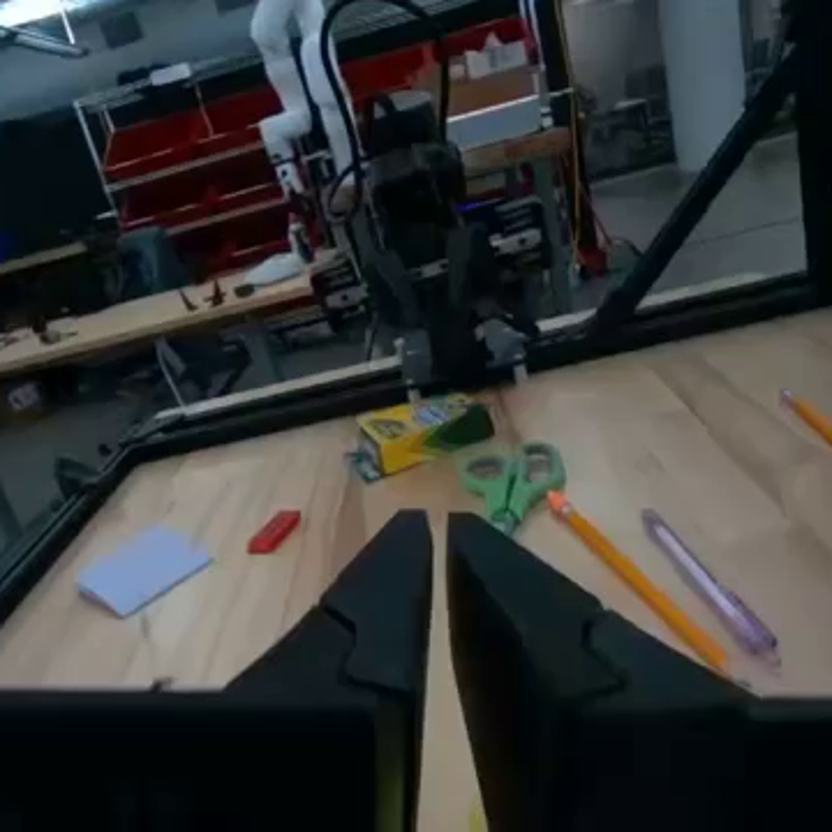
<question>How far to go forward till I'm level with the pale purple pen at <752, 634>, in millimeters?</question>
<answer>around 190 millimeters</answer>
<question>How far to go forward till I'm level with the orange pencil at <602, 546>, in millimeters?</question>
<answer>around 285 millimeters</answer>
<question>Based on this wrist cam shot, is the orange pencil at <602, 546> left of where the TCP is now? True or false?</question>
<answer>false</answer>
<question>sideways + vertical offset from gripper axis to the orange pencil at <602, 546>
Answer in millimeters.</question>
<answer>117 millimeters to the right, 158 millimeters down</answer>
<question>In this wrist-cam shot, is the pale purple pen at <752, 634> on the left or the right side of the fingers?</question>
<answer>right</answer>
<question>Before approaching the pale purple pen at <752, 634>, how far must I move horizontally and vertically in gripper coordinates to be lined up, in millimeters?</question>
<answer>159 millimeters to the right, 150 millimeters down</answer>
